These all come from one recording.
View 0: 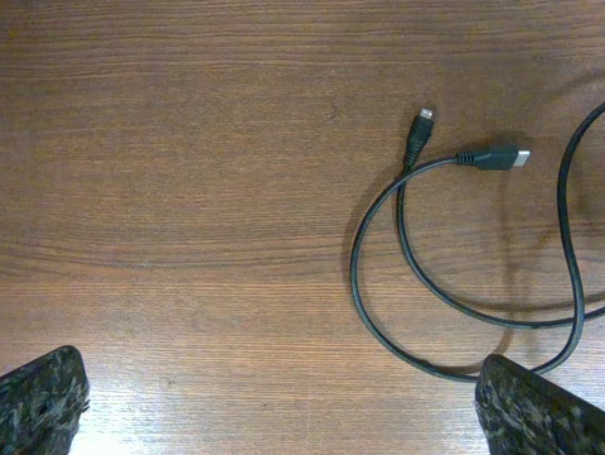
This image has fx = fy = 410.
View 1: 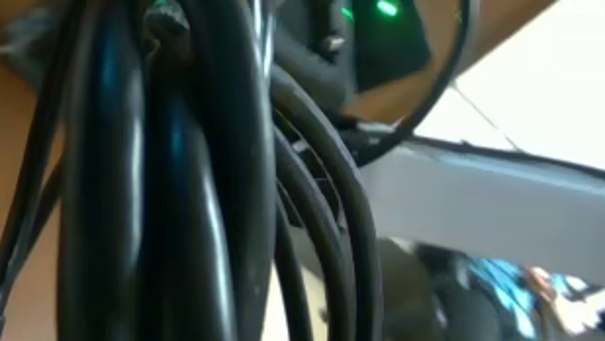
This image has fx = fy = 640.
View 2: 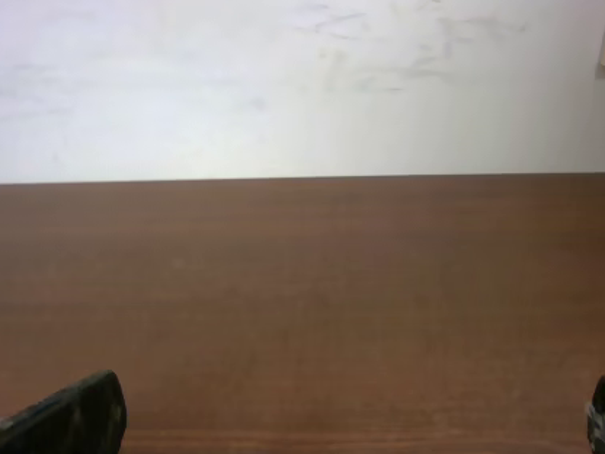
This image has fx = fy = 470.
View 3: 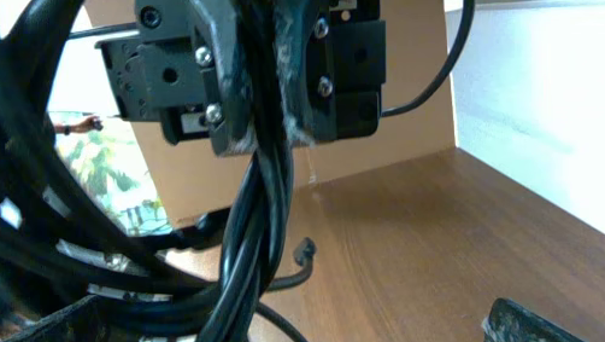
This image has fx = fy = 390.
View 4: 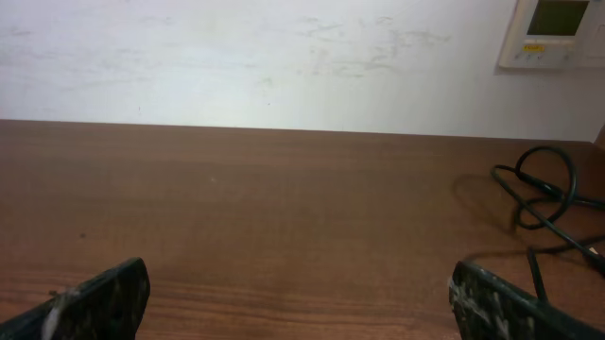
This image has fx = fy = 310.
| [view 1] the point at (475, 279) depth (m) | 2.438 |
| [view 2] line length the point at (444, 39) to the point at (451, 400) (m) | 0.415 |
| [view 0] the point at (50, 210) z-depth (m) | 0.347 |
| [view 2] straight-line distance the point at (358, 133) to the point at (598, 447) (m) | 0.535 |
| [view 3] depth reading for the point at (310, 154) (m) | 1.042 |
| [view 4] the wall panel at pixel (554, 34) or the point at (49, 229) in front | point at (49, 229) |
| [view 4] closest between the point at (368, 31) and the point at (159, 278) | point at (159, 278) |
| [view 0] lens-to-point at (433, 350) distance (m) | 0.334 |
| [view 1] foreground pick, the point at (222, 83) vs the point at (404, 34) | point at (222, 83) |
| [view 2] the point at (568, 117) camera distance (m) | 0.567 |
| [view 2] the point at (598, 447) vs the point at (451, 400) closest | point at (598, 447) |
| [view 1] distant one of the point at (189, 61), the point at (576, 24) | point at (576, 24) |
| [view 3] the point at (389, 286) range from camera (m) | 0.650 |
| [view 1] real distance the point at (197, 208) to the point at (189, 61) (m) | 0.019 |
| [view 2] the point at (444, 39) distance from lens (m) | 0.536 |
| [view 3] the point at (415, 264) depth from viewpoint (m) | 0.688 |
